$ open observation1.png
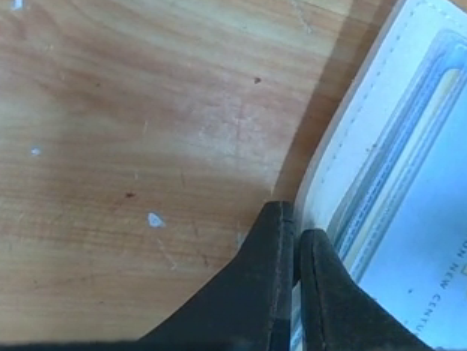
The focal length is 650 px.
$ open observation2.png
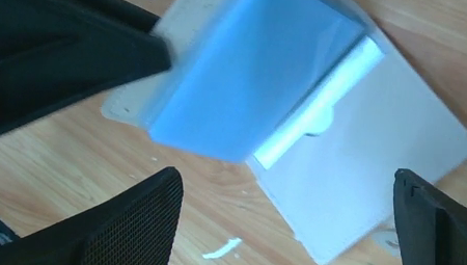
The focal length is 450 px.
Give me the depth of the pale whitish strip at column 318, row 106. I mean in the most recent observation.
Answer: Estimated at 21.9 cm.
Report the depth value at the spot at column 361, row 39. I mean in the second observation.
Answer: About 20.0 cm from the camera.
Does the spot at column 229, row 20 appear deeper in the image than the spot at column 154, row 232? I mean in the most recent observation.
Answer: yes
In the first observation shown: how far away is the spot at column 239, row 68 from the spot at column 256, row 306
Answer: It comes to 6.3 cm.
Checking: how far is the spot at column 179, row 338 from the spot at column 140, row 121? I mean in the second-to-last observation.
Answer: It comes to 6.4 cm.
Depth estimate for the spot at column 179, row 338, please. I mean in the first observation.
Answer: About 8.4 cm from the camera.
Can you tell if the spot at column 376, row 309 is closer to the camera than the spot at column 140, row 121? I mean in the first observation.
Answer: yes
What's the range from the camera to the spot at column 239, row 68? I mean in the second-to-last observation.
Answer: Somewhere near 14.1 cm.
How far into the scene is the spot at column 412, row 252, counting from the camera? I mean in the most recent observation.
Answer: Estimated at 11.7 cm.
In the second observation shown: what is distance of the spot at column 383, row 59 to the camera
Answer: I'd say 19.8 cm.
